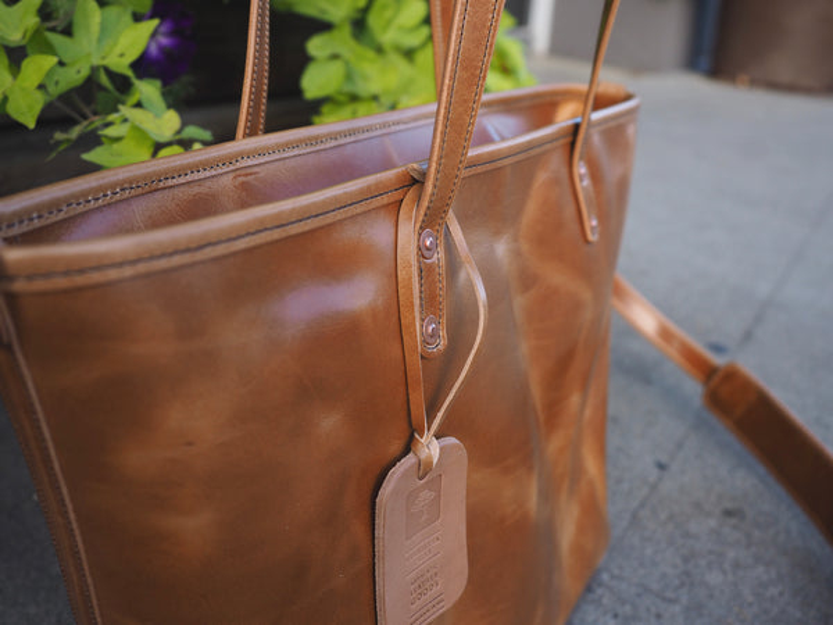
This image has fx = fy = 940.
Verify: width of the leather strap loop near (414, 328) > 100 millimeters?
No.
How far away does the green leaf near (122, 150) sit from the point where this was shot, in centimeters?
Approximately 76.2 centimeters.
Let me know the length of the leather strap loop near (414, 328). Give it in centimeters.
Approximately 18.2 centimeters.
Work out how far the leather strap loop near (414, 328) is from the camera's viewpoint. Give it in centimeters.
Approximately 59.9 centimeters.
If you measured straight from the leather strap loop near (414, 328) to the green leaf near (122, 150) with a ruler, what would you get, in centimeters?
Approximately 32.0 centimeters.
